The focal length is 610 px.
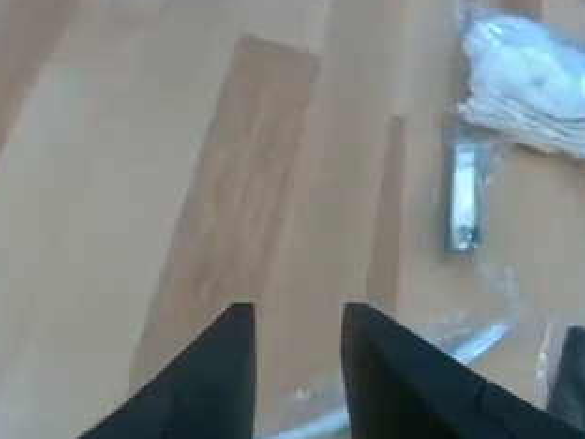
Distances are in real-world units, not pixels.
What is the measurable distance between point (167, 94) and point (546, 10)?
0.253 meters

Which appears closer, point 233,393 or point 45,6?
point 233,393

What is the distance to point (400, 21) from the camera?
1.191ft

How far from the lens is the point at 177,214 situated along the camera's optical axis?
276 millimetres

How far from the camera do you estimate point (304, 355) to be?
26.0 cm

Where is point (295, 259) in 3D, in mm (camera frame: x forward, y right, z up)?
(279, 1, -18)

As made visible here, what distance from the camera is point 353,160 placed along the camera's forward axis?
0.311 m

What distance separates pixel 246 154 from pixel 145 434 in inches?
9.67

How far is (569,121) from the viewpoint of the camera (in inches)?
13.15

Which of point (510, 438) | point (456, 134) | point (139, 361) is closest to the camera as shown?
point (510, 438)

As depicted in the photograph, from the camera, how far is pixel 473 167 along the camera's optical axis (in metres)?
0.321

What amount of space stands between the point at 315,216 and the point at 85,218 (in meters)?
0.106

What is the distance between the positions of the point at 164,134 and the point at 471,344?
173mm

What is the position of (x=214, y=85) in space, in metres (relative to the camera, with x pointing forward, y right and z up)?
(0.313, -0.041, 0.070)

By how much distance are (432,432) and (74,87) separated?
0.273 meters

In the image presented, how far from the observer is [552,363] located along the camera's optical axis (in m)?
0.284

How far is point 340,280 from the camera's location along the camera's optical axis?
27.9 centimetres

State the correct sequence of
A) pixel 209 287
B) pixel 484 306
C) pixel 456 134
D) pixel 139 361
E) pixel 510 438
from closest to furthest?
pixel 510 438, pixel 139 361, pixel 209 287, pixel 484 306, pixel 456 134

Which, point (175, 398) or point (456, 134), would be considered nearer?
point (175, 398)

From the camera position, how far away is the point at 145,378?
0.241 meters

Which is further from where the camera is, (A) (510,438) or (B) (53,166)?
(B) (53,166)

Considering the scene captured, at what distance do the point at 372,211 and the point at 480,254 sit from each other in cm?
5.7

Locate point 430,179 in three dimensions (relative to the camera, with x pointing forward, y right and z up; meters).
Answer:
(0.316, 0.070, 0.021)
